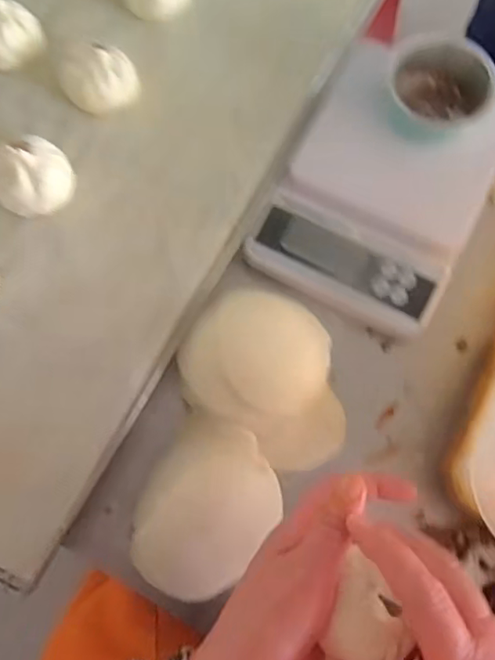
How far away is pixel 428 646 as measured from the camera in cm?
23.5

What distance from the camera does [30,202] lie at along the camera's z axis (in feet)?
1.268

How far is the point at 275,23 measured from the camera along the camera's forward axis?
1.573 feet

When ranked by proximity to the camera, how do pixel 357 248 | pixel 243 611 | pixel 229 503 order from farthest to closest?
pixel 357 248 > pixel 229 503 > pixel 243 611

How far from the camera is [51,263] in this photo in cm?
39.8

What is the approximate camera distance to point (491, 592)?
0.393 metres

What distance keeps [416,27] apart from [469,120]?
1108 millimetres

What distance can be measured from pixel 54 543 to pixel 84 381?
108 mm

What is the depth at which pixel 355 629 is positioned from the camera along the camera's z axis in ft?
0.862

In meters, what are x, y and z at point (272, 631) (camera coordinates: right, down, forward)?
(0.011, 0.138, 0.258)

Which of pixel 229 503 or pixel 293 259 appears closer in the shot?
pixel 229 503

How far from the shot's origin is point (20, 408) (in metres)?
0.382

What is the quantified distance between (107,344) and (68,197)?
0.117m

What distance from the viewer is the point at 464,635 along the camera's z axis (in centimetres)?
23.5

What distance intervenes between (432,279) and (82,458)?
0.287 meters

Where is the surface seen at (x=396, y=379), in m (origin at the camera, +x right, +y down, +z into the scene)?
(0.115, 0.038, 0.435)

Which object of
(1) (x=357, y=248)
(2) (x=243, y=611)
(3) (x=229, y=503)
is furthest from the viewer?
(1) (x=357, y=248)

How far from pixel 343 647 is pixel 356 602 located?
2.2 cm

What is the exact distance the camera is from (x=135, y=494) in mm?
406

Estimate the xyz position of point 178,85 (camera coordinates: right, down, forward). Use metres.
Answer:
(-0.058, -0.202, 0.450)

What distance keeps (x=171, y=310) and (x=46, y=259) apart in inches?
3.90

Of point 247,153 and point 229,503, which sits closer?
point 229,503

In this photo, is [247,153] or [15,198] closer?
[15,198]
